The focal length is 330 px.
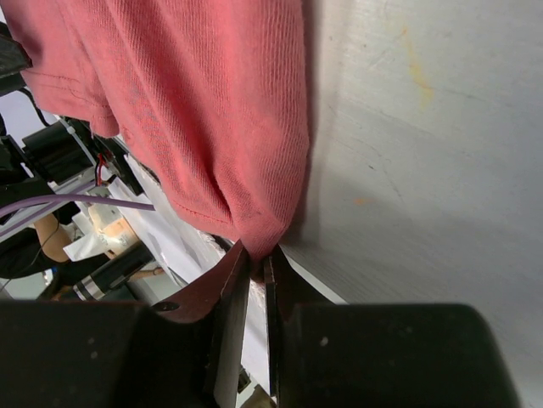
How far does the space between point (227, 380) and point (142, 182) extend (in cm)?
27.0

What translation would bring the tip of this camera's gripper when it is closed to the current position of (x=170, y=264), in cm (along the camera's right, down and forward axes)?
(-22.3, 10.9, 60.0)

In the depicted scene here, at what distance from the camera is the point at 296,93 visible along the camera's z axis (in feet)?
0.249

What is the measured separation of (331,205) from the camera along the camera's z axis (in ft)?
0.323

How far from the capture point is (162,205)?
31.4 cm

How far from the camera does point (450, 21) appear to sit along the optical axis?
0.154 feet

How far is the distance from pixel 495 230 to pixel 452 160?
0.016m

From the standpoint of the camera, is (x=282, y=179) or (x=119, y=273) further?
(x=119, y=273)

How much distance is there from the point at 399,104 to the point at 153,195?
0.967ft

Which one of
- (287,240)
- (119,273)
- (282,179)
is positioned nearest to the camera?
(282,179)

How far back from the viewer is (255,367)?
2.068 ft

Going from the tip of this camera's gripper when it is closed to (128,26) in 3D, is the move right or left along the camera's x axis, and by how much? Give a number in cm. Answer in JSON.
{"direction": "left", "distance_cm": 3.9}

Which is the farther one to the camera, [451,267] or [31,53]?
[31,53]

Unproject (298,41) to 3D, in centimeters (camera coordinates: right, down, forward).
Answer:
(0.5, -3.4, 6.8)

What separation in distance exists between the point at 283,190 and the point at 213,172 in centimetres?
4.3

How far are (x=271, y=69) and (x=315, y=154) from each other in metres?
0.026

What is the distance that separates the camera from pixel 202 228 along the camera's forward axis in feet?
0.525

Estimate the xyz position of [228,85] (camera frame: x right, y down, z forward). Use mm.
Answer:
(-12, -36, 96)

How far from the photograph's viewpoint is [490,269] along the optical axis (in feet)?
0.221

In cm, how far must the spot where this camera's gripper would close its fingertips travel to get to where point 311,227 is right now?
4.0

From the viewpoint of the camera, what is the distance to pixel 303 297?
0.085 meters

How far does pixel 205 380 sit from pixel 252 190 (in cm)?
6.0

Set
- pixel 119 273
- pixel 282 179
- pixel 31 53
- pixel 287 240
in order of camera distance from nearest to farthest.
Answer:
pixel 282 179, pixel 287 240, pixel 31 53, pixel 119 273

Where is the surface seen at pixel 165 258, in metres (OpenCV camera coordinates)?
(-0.238, 0.112, 0.747)

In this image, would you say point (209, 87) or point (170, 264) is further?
point (170, 264)

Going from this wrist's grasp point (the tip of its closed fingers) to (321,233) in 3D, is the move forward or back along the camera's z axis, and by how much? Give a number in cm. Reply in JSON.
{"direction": "back", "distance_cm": 3.6}

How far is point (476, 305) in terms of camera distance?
7.7 centimetres
